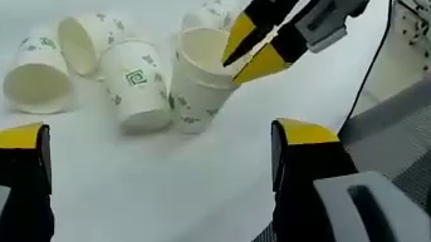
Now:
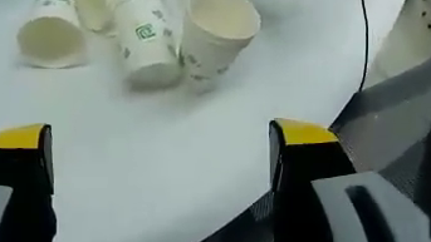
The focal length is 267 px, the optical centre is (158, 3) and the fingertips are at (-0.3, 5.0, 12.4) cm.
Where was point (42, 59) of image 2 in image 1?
[29, 104]
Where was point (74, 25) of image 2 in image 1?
[61, 71]
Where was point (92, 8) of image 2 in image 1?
[79, 52]
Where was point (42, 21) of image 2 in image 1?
[28, 68]
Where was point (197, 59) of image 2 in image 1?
[187, 101]
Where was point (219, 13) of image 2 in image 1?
[210, 54]
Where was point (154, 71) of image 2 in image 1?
[147, 117]
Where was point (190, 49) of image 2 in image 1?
[179, 91]
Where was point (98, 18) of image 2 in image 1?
[86, 62]
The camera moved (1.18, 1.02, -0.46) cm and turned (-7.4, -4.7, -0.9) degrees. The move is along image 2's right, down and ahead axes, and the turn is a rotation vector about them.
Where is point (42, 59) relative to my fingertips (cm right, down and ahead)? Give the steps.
Match in image 1: (29, 104)
Lens distortion: too large to triangulate
Depth by eye: about 27.0 cm
Right of the camera: about -12.9 cm
Down from the camera: about 6.3 cm
From the fingertips = (right, down, depth) - fingertips = (-12.9, 6.3, 27.0) - (-0.3, 5.0, 12.4) = (-12.6, 1.3, 14.6) cm
Between the fingers? no
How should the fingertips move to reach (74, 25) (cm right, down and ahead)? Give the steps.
Match in image 1: (61, 71)
Lens distortion: too large to triangulate
Depth by eye: about 25.6 cm
Right of the camera: about -8.4 cm
Down from the camera: about 2.3 cm
From the fingertips = (right, down, depth) - fingertips = (-8.4, 2.3, 25.6) - (-0.3, 5.0, 12.4) = (-8.1, -2.7, 13.2) cm
Between the fingers? no
